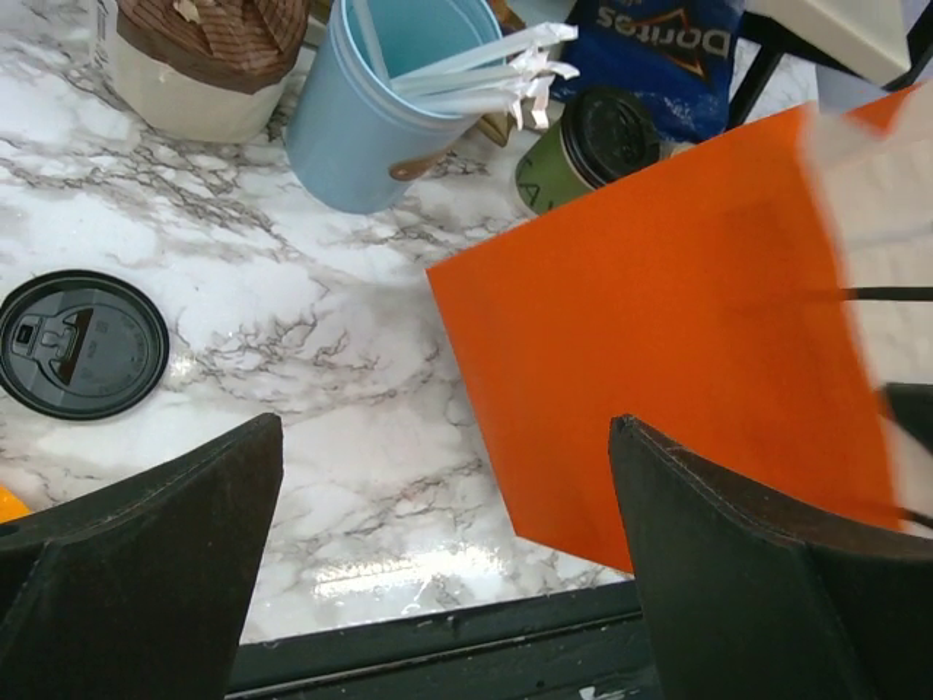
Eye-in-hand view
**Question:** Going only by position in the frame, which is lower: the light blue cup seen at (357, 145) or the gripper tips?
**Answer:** The gripper tips are lower in the frame.

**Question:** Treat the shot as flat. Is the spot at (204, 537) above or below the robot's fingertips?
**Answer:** The spot at (204, 537) appears below the robot's fingertips in the shot.

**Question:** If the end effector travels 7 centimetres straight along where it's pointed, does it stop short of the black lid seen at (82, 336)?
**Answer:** Yes

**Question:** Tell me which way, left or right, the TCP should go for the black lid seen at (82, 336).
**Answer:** Left, I think.

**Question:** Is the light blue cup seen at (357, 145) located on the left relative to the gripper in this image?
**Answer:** Yes

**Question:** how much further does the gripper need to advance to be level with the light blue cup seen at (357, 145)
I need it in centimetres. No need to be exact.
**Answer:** 26 centimetres more.

